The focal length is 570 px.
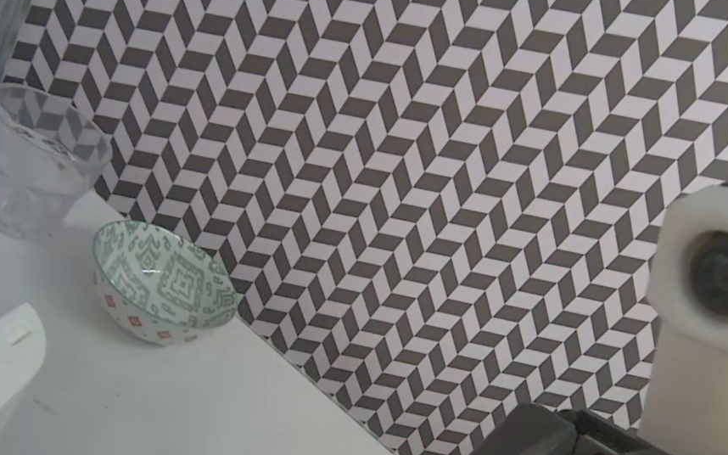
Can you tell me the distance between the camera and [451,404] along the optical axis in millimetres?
653

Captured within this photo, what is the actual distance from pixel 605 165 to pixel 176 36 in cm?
44.6

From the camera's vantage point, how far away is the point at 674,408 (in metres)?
0.144

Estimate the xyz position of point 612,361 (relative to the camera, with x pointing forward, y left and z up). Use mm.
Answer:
(589, -279, -139)

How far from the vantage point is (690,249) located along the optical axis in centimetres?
13.0

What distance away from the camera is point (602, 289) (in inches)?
22.74

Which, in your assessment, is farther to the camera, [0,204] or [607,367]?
[607,367]

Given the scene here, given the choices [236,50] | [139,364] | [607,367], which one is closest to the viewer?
[139,364]

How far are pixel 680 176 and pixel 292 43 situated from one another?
1.312ft

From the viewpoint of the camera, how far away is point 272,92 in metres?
0.639

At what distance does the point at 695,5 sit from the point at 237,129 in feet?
1.491

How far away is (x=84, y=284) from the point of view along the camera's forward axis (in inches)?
21.15

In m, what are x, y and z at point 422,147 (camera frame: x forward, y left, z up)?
(0.605, -0.068, 0.071)

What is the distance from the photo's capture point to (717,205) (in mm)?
125

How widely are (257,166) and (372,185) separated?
127mm

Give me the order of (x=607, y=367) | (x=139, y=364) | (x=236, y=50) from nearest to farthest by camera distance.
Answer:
(x=139, y=364), (x=607, y=367), (x=236, y=50)

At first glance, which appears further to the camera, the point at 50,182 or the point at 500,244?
the point at 500,244

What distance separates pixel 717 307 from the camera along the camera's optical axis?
12.6 centimetres

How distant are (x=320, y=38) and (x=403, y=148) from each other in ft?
0.412

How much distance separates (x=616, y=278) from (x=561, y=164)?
12.6 cm

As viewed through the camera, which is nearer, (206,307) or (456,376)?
(206,307)

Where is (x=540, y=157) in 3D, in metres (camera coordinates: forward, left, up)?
(0.572, -0.183, 0.062)

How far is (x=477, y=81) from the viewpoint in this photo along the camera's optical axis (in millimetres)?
576
